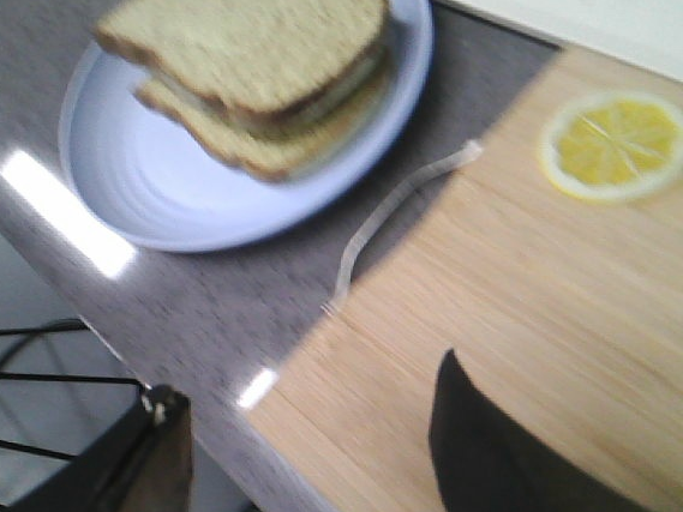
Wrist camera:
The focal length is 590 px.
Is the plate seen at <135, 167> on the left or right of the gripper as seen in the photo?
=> Left
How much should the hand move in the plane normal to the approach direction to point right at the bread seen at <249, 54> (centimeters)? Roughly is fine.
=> 3 centimeters left / 6 centimeters up
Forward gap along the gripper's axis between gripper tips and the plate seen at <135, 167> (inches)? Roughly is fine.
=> 11 inches
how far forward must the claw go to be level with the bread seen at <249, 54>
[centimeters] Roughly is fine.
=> 22 centimeters
